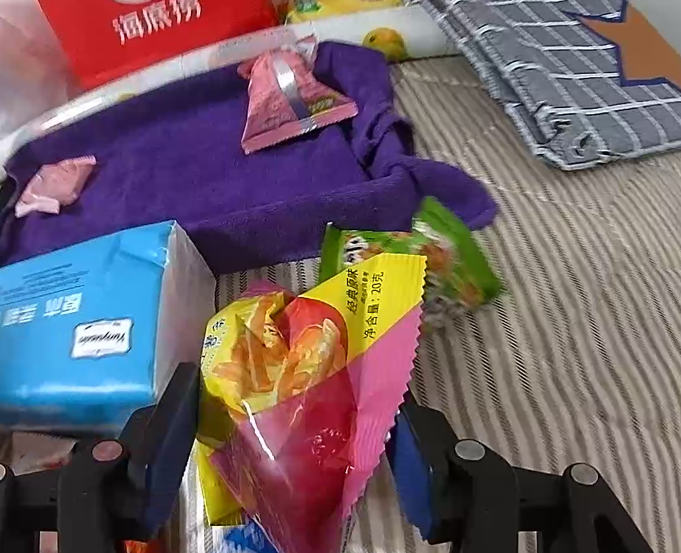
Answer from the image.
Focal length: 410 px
the point at (551, 197) depth ... 22.5 centimeters.
point-to-point distance the point at (604, 121)–the point at (14, 49) ... 56.6 centimeters.
distance from camera to the point at (14, 49) ... 28.9 centimeters.
closer one (the point at (363, 28), the point at (311, 425)) ... The point at (311, 425).
